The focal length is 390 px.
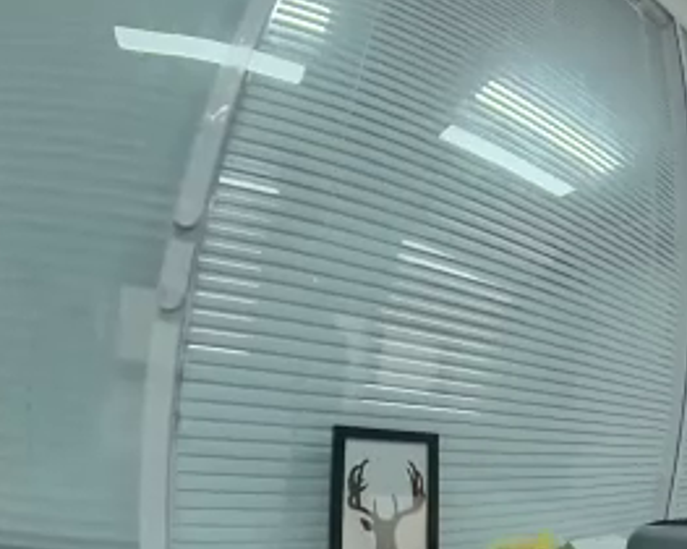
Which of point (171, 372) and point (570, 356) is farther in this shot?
point (570, 356)

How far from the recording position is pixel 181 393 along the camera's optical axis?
1.493 ft

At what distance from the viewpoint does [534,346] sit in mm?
613

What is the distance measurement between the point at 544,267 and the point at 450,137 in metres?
0.28

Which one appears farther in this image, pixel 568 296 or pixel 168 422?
pixel 568 296

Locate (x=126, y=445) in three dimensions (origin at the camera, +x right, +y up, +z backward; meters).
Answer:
(-0.265, -0.184, -0.425)

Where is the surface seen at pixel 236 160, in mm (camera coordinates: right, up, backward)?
(-139, 149, -537)

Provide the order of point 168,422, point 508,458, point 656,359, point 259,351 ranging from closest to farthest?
point 168,422 < point 259,351 < point 508,458 < point 656,359

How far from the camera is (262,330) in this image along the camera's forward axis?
19.66 inches

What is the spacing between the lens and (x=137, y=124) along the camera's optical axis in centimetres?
51.0

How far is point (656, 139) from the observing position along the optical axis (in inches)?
33.64

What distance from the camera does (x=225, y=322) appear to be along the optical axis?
49.0cm

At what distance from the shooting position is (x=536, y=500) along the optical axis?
0.55 meters

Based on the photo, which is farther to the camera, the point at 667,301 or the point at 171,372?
the point at 667,301

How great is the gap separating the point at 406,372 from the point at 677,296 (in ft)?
2.54

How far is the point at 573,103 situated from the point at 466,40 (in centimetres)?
27.0

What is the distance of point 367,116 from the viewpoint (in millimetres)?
606

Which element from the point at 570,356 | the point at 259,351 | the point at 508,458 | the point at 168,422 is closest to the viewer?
the point at 168,422

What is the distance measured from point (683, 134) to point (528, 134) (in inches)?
26.57

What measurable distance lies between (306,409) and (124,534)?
10.99 inches

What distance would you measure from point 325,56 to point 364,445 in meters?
0.57

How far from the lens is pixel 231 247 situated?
20.15 inches

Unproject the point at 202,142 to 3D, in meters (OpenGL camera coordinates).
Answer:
(-0.178, 0.170, -0.519)
